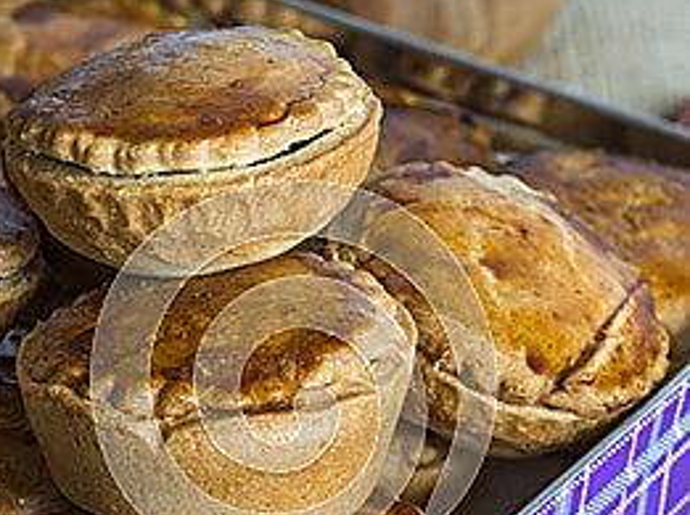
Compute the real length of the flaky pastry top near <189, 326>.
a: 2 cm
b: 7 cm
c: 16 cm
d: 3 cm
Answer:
b
